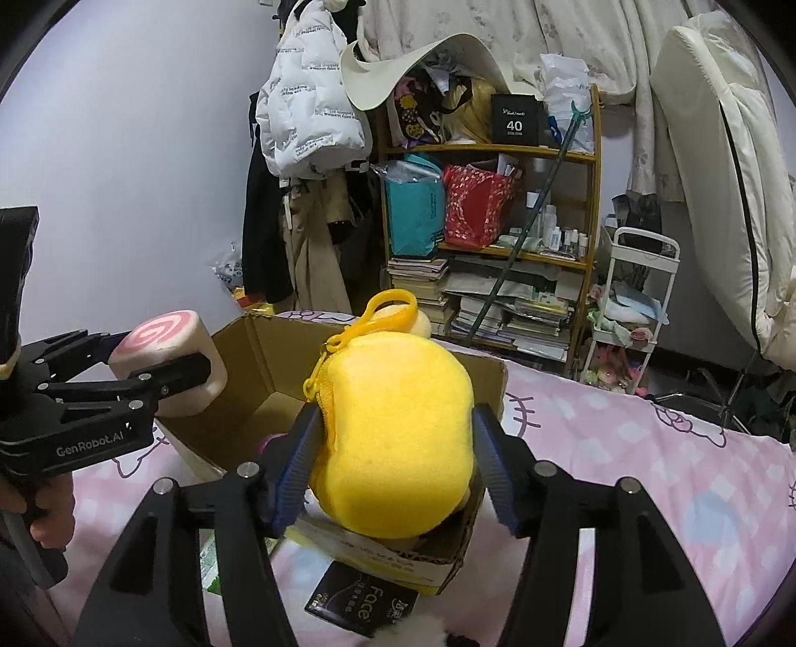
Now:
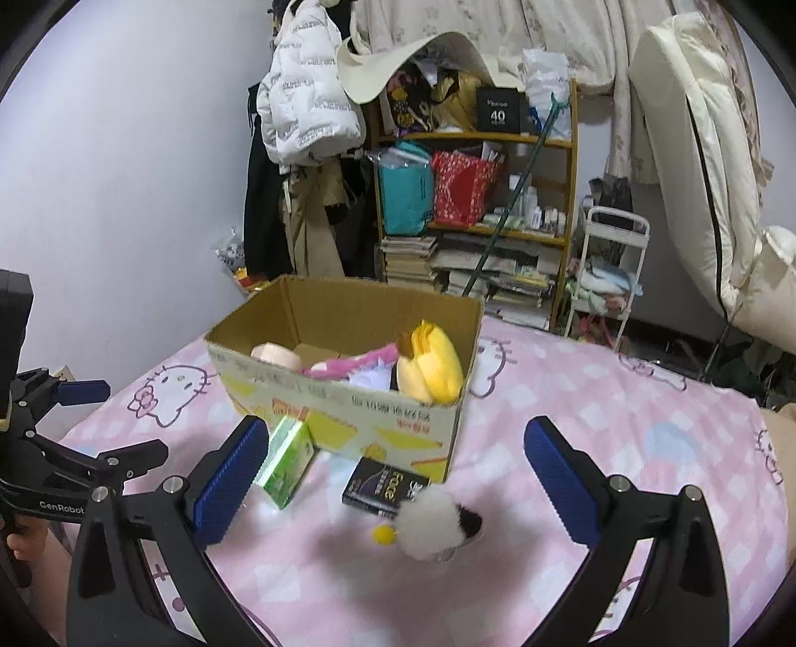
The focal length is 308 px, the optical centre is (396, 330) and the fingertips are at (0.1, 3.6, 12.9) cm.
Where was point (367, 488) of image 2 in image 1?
[335, 604]
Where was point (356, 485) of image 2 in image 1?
[323, 599]
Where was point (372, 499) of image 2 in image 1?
[341, 618]
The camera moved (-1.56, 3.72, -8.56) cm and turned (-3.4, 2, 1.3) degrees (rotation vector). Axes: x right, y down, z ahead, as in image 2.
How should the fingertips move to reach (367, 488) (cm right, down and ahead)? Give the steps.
Same point in image 1: (335, 604)
Lens distortion: too large to triangulate
Depth ~ 22.9 cm
Right of the camera ~ -2.4 cm
Down from the camera ~ 13.0 cm
From the fingertips = (right, down, depth) - fingertips = (-2.4, 13.0, 22.9) - (0.1, 3.6, 12.9) = (-2.5, 9.4, 10.0) cm
Between the fingers? no
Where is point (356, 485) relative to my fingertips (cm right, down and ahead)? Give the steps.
Same point in image 1: (323, 599)
Lens distortion: too large to triangulate
Depth ~ 23.0 cm
Right of the camera ~ -3.3 cm
Down from the camera ~ 12.8 cm
From the fingertips = (right, down, depth) - fingertips = (-3.3, 12.8, 23.0) - (0.1, 3.6, 12.9) = (-3.4, 9.2, 10.1) cm
Between the fingers? no
